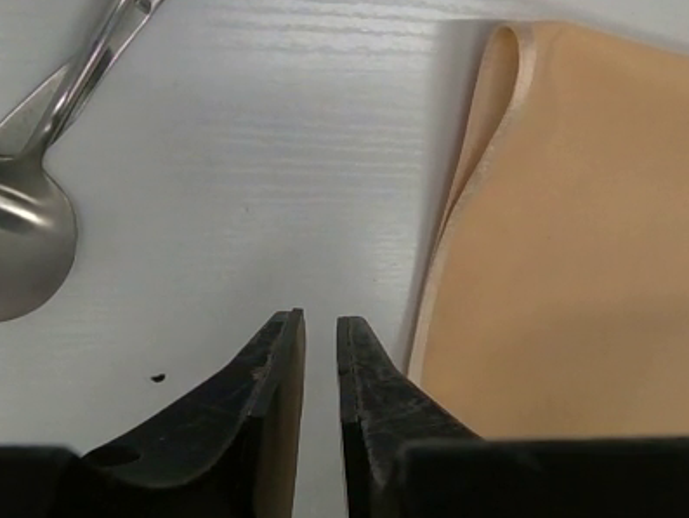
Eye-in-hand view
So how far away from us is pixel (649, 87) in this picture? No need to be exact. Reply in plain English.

It's about 30 cm away.

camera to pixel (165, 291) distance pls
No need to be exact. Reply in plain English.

The depth is 25 cm.

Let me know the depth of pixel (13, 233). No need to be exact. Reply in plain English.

That's 21 cm.

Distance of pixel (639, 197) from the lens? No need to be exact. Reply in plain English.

The camera is 32 cm from pixel (639, 197).

